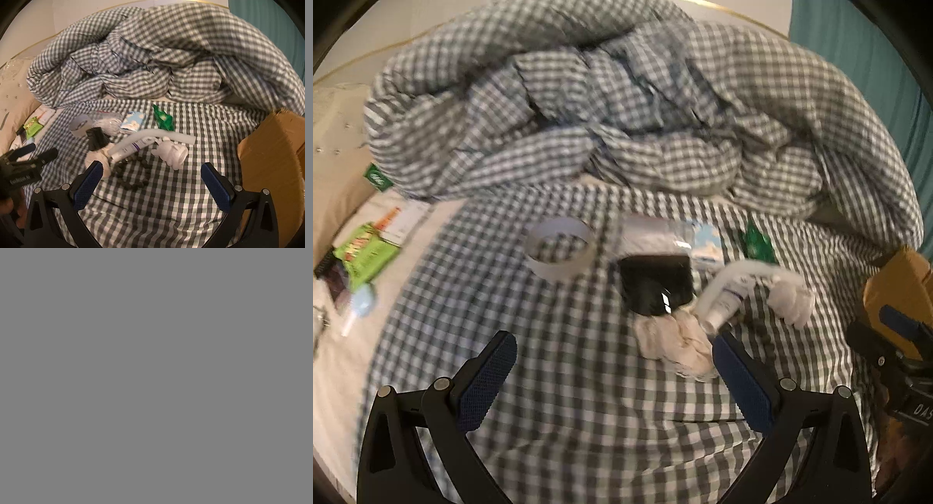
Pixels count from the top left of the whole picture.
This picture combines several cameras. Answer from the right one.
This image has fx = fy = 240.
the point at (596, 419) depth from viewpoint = 16.9 cm
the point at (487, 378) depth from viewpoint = 7.6 cm
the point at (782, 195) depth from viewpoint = 33.4 cm
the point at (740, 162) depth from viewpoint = 34.4 cm
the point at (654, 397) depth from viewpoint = 18.5 cm
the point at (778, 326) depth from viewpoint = 23.8 cm
